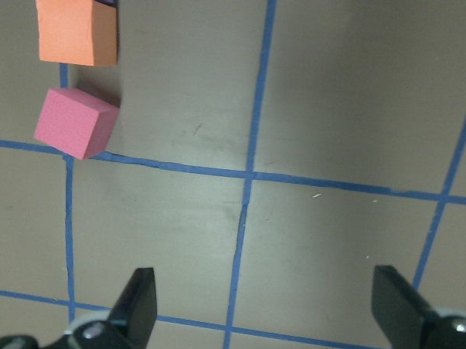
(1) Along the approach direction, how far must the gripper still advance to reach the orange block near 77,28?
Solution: I'd say 23.0 cm.
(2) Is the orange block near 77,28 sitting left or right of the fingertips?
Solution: Left, I think.
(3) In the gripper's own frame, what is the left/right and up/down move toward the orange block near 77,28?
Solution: Move 17.5 cm to the left and 14.8 cm up.
